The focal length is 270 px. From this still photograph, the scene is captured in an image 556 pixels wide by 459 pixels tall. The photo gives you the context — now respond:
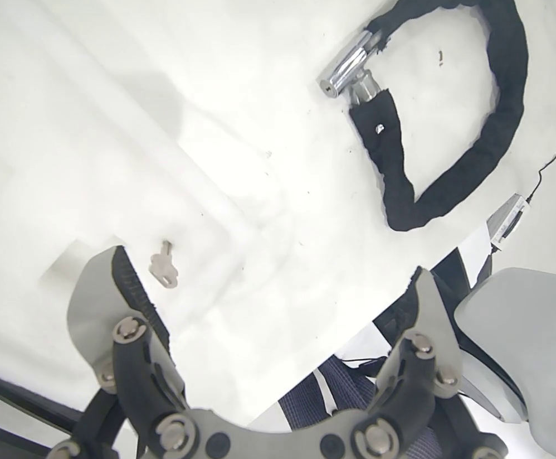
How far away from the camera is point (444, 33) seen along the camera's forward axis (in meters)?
0.237

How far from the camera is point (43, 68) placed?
0.128 metres

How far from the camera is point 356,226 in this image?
0.894 feet

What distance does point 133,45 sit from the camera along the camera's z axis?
0.171 meters

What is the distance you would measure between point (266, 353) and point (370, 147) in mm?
236

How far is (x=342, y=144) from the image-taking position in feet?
0.787

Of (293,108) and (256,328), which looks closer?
(293,108)

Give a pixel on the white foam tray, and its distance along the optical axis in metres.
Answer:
[18, 143], 0.135 metres

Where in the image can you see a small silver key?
(164, 269)

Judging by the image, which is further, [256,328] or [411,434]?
[256,328]

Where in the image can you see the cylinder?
(345, 67)

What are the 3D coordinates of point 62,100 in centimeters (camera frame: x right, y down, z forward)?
(-11.0, -6.6, 13.5)

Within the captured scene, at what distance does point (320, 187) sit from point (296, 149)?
0.040 m

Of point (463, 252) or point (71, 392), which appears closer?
point (71, 392)

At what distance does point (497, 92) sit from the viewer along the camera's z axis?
0.277 meters

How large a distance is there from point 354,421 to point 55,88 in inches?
7.47

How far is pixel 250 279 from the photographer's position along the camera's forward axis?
25.1cm

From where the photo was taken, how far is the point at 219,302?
24.7 cm

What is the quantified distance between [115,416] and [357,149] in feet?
0.812

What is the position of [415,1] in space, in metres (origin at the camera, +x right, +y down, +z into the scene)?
(0.101, -0.168, 0.200)
